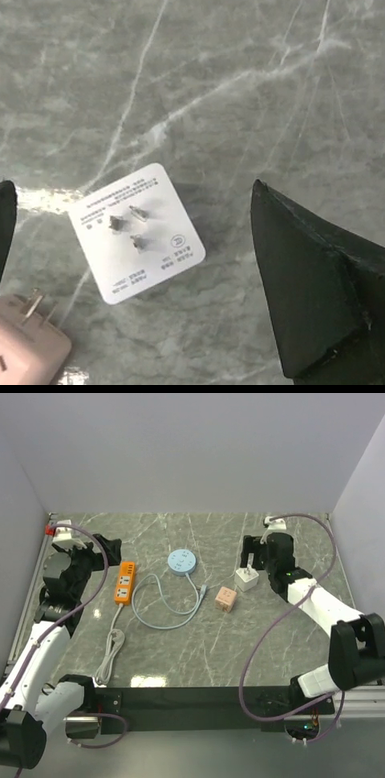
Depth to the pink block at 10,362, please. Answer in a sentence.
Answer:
Measured from the camera, the pink block at 10,362 is 22.8 centimeters away.
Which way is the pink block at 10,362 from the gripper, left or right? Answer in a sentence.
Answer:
With the gripper as reference, the pink block at 10,362 sits to the left.
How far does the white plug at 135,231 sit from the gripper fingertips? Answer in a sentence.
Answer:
The white plug at 135,231 lies roughly 9.0 centimeters from the fingertips.
